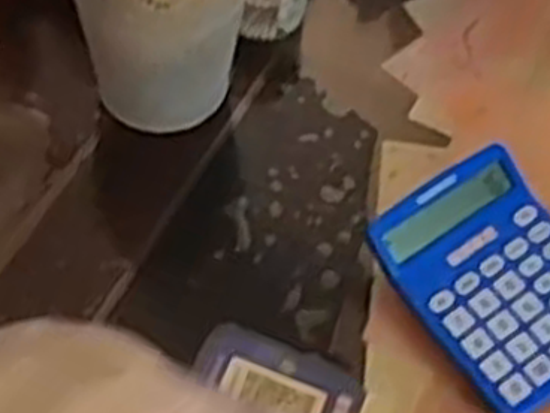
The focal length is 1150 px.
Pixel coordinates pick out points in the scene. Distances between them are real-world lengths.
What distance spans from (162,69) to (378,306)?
207 mm

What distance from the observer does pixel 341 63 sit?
0.859 metres

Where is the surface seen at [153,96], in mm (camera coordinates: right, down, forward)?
(-82, -73, 761)

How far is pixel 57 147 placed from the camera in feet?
2.681

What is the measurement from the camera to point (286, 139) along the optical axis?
82.6 centimetres

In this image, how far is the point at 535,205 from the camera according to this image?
77.3 cm

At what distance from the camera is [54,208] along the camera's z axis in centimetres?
74.3

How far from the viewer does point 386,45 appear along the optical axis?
87.8cm

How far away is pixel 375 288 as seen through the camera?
763 millimetres

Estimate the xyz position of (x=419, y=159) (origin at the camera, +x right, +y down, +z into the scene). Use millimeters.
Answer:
(100, -34, 818)

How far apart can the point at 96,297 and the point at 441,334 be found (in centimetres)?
21.8

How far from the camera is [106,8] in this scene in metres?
0.697

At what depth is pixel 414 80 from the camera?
861 millimetres

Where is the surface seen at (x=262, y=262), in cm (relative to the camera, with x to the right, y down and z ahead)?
(-0.9, 3.7, 76.8)
